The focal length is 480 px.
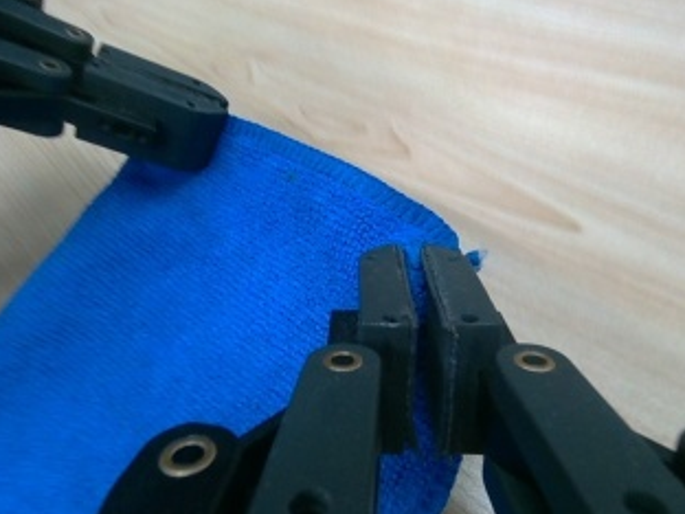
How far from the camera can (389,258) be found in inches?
3.95

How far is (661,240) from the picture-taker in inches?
5.89

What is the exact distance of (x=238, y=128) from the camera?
0.15 m

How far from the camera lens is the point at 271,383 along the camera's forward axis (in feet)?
0.39

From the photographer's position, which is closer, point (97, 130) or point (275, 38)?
point (97, 130)

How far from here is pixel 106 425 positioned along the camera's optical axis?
0.438 feet

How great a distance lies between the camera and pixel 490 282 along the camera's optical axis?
155 millimetres

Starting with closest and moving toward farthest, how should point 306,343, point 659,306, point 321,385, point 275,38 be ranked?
point 321,385
point 306,343
point 659,306
point 275,38

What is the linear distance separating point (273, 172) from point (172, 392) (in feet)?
0.22

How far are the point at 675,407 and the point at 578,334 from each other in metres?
0.03

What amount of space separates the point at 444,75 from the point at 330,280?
14.3 cm

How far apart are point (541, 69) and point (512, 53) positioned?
0.68 inches

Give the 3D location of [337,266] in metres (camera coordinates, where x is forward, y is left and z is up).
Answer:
(0.117, 0.001, -0.002)

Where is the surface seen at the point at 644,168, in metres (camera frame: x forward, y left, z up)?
(0.166, -0.110, 0.032)

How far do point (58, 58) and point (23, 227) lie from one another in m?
0.10

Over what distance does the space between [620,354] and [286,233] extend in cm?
10.1

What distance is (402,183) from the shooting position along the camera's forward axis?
0.609 feet

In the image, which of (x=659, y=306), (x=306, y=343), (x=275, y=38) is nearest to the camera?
(x=306, y=343)

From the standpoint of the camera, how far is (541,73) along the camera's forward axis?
0.20 m

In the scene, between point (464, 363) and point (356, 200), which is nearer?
point (464, 363)

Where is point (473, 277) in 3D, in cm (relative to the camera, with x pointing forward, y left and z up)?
(9.0, -2.5, -0.4)

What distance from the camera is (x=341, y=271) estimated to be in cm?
11.6

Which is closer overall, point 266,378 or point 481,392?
point 481,392
